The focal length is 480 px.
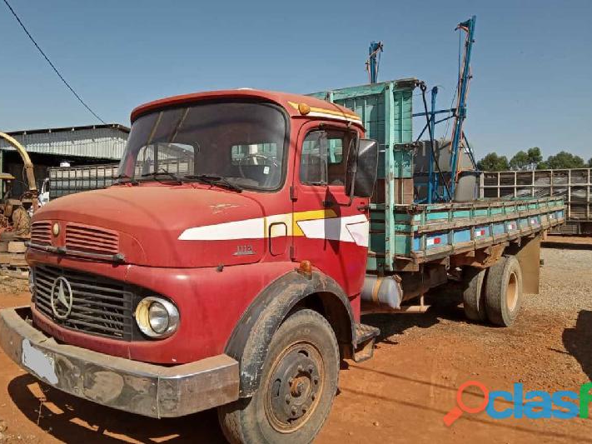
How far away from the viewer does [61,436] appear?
338 cm

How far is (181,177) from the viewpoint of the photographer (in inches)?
131

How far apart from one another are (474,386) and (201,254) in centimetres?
319

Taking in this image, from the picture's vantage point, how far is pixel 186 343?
2539mm

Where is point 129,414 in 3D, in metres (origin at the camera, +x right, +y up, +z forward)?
(-1.30, -1.50, 3.72)

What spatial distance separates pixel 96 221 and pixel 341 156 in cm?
193

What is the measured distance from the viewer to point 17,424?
11.6 feet

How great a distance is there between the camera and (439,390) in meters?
4.43

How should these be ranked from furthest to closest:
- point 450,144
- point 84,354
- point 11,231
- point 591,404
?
point 11,231, point 450,144, point 591,404, point 84,354

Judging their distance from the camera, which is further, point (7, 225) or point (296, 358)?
point (7, 225)

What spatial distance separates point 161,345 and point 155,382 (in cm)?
21

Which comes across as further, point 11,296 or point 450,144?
point 450,144

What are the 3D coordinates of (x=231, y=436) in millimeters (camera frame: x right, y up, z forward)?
(-378, -1244, 2786)

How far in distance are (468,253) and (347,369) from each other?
6.53ft

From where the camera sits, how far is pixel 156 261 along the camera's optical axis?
255 centimetres

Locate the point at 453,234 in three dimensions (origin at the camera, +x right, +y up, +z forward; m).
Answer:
(1.67, -0.13, 5.16)

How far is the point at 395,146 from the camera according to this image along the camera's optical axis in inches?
180

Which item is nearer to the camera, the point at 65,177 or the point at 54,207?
the point at 54,207

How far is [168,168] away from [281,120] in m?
0.90

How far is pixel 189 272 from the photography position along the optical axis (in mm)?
2568

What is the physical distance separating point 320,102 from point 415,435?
8.60 feet

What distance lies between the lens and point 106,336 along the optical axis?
2681mm

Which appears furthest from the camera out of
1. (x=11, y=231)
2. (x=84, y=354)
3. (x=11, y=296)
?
(x=11, y=231)
